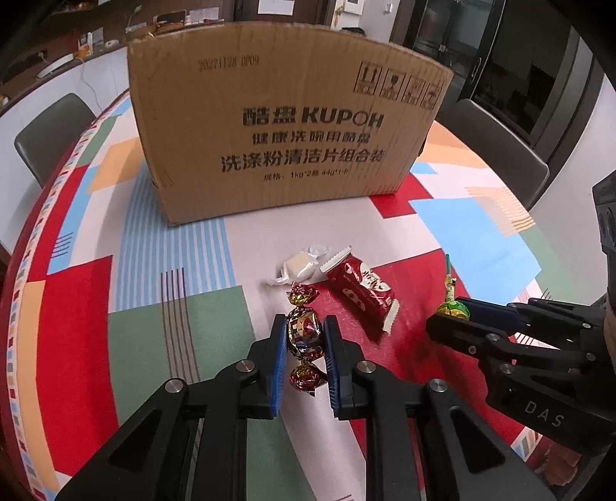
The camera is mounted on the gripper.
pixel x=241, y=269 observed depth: 16.9 cm
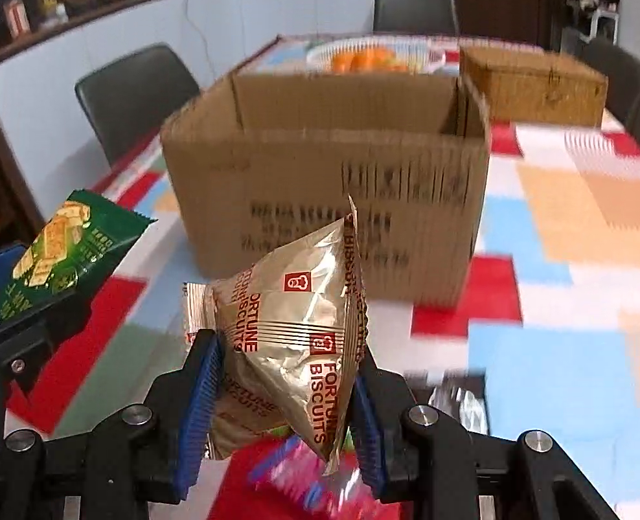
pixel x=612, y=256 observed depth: 34.2 cm
